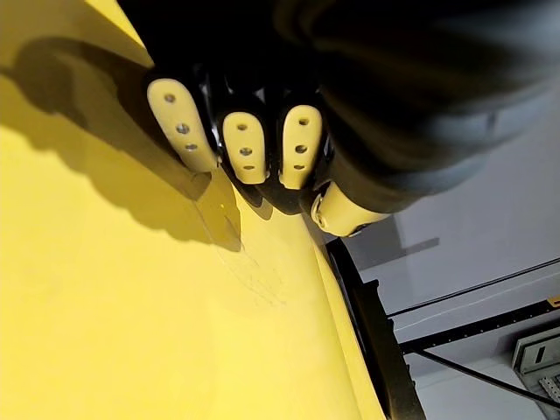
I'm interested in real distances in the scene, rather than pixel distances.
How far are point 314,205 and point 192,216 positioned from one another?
47mm

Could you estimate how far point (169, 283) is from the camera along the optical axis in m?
0.068

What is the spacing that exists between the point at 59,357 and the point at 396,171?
6.8 centimetres

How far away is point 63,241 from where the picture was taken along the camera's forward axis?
41mm

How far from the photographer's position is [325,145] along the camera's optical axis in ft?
0.295

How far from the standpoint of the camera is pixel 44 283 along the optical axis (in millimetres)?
36

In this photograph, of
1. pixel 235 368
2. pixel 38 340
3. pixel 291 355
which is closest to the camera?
pixel 38 340

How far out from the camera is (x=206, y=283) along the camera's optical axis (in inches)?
3.29

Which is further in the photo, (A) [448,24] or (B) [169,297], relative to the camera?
(B) [169,297]

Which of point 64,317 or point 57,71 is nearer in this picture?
point 64,317

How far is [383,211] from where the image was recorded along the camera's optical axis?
7.8 cm

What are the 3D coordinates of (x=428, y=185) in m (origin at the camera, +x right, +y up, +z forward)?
(0.033, 0.007, 0.062)

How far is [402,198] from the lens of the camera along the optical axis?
6.9 cm

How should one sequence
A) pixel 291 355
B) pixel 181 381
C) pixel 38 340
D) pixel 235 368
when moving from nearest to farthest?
pixel 38 340 → pixel 181 381 → pixel 235 368 → pixel 291 355

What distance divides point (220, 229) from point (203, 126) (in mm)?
41

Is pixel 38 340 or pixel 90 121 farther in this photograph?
pixel 90 121

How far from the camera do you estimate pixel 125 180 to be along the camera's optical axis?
7.0 centimetres

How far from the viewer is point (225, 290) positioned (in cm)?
9.2

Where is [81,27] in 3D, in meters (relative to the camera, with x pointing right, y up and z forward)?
(-0.061, 0.055, 0.076)

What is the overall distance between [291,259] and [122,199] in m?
0.141

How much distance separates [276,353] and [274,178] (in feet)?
0.252

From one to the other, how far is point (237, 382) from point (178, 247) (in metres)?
0.044

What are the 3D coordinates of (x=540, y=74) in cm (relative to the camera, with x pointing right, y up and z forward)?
(4.0, 2.3, 4.2)
